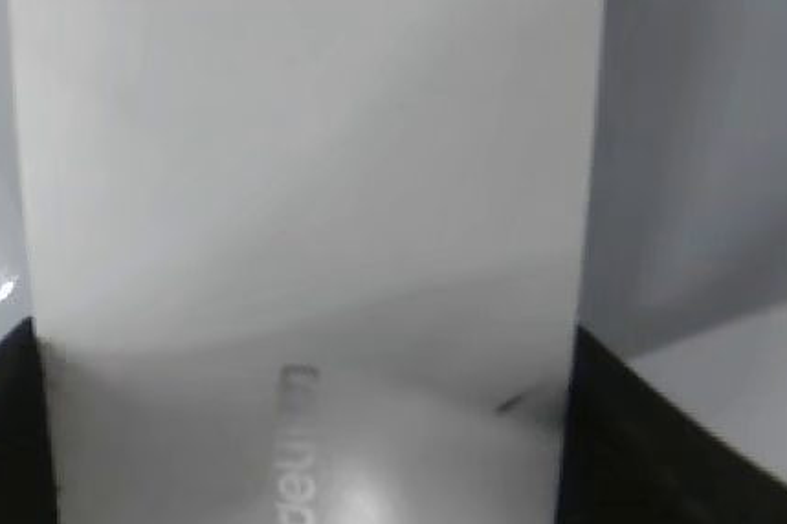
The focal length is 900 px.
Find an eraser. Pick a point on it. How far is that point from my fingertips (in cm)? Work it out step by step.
Where the fingertips would meet: pixel (296, 371), depth ≈ 12.1 cm
Eraser: pixel (301, 143), depth ≈ 9.7 cm
Forward = object depth − fingertip depth = 9.7 − 12.1 = -2.4 cm
Right of the fingertips ≈ 0.1 cm
Down from the fingertips ≈ -3.0 cm
Distance = √(forward² + right² + down²) = √((-2.4)² + 0.1² + (-3.0)²) = 3.8 cm
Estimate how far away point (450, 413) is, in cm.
10.5
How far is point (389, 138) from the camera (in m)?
0.10
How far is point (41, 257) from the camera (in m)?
0.10
